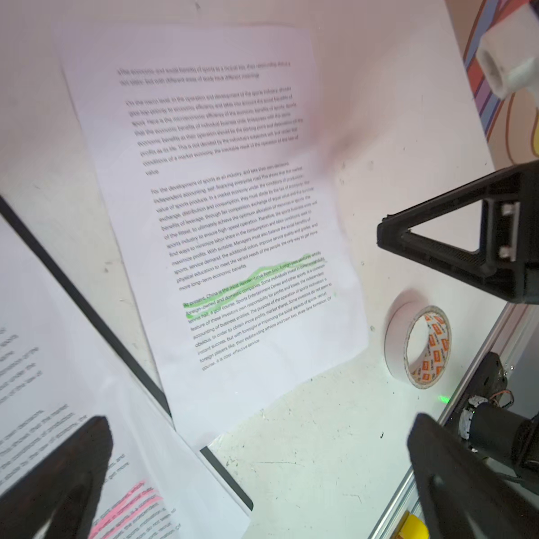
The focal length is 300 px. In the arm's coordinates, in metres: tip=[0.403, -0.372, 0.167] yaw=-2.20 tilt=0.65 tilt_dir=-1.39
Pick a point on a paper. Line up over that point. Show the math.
Paper: at (196, 103)
Where the gripper would land: (157, 337)
Gap right in the image ~ 0.030 m
Gap up in the image ~ 0.166 m
Image right, in the arm's axes = (cos(yaw), sin(yaw)) = (cos(-2.20), sin(-2.20)) = (-0.589, -0.808)
Image up, in the arm's axes = (-sin(yaw), cos(yaw)) = (0.808, -0.589)
Move = gap right * image right + gap up * image up = 0.030 * (-0.589, -0.808) + 0.166 * (0.808, -0.589) = (0.116, -0.122) m
New position = tip + move = (0.403, -0.372) + (0.116, -0.122) = (0.519, -0.494) m
Distance to move = sqrt(0.116**2 + (-0.122)**2) = 0.168 m
Lined up already (within 0.02 m)? 0.168 >= 0.02, so no
